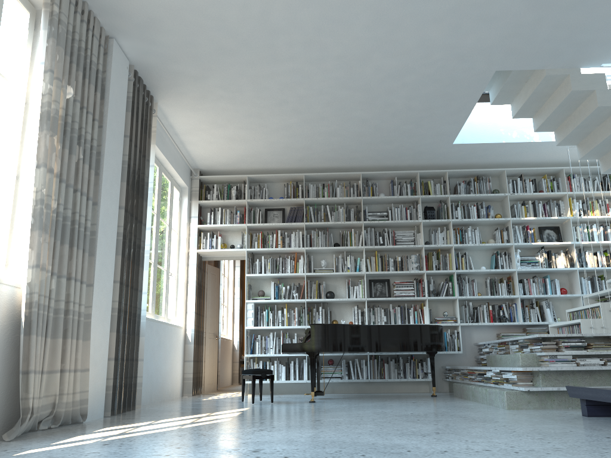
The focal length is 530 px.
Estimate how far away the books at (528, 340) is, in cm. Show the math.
Edge pixels: (518, 342), (542, 340)
Actual size ≈ 26.5 cm
Size in the image = sqrt((542 - 518)^2 + (342 - 340)^2) = 24 px
Distance from the camera = focal length * actual size / size in the image = 530 * 26.5 / 24 = 585.2 cm
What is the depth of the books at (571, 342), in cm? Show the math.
Edge pixels: (556, 341), (586, 342)
Actual size ≈ 29.7 cm
Size in the image = sqrt((586 - 556)^2 + (342 - 341)^2) = 30 px
Distance from the camera = focal length * actual size / size in the image = 530 * 29.7 / 30 = 524.7 cm
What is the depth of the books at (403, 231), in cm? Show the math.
Edge pixels: (395, 232), (413, 231)
Actual size ≈ 26.8 cm
Size in the image = sqrt((413 - 395)^2 + (232 - 231)^2) = 18 px
Distance from the camera = focal length * actual size / size in the image = 530 * 26.8 / 18 = 789.1 cm
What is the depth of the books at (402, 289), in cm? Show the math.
Edge pixels: (393, 290), (414, 288)
Actual size ≈ 29.2 cm
Size in the image = sqrt((414 - 393)^2 + (290 - 288)^2) = 21 px
Distance from the camera = focal length * actual size / size in the image = 530 * 29.2 / 21 = 737.0 cm
